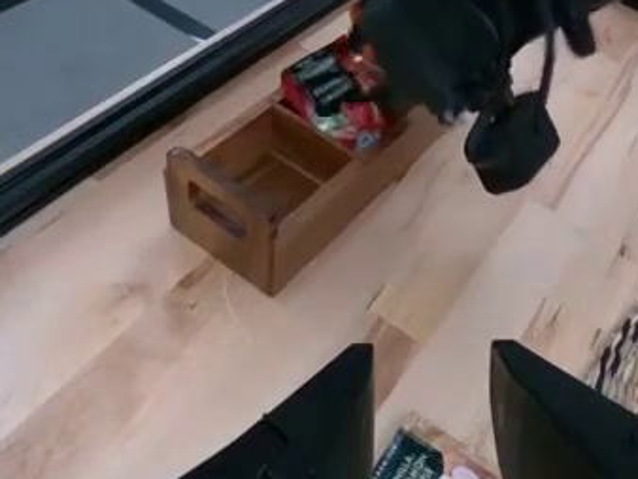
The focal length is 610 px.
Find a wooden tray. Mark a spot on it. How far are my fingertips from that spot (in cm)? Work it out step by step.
Where the fingertips would meet: at (438, 372), depth ≈ 11.0 cm
Wooden tray: at (257, 204), depth ≈ 29.7 cm
Ahead = object depth − fingertip depth = 29.7 − 11.0 = 18.7 cm
Right of the fingertips ≈ -7.0 cm
Down from the fingertips ≈ -4.8 cm
Straight-line distance = √(ahead² + right² + down²) = √(18.7² + (-7.0)² + (-4.8)²) = 20.5 cm
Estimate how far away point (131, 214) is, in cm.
35.0
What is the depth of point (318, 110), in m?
0.366
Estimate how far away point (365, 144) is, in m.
0.373
